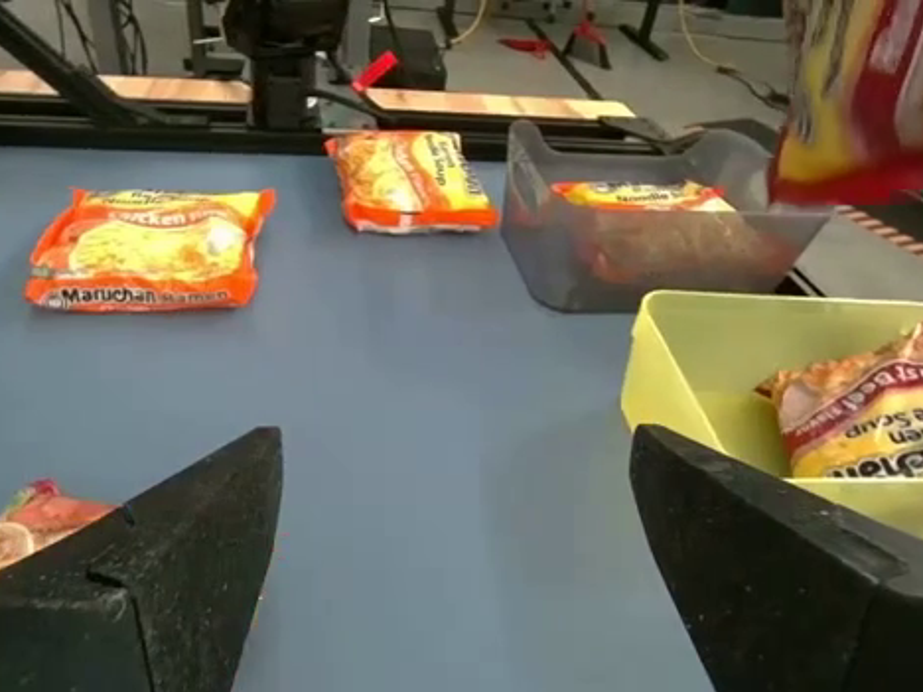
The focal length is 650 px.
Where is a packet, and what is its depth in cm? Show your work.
Location: (146, 249)
Edge pixels: (34, 250), (253, 250)
Apparent size = 253 - 34 = 219 px
Real size ~ 12.5 cm
Depth = focal length * real size / apparent size = 650 * 12.5 / 219 = 37.1 cm
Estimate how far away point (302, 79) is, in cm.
54.2
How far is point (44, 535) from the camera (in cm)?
22.3
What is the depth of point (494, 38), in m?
4.054
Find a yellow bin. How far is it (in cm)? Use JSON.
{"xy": [716, 338], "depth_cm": 34.6}
